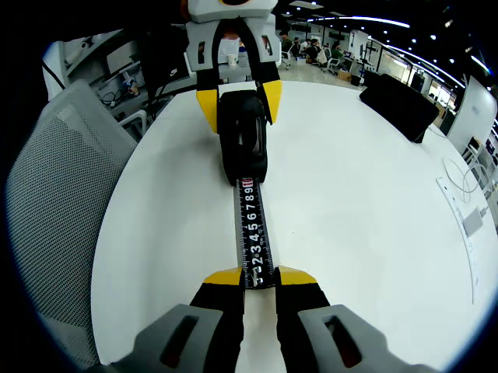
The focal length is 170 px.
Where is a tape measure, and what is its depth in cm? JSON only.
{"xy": [258, 268], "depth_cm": 11.8}
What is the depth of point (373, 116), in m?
0.31
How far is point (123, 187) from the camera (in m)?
0.18
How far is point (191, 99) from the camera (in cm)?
36.3
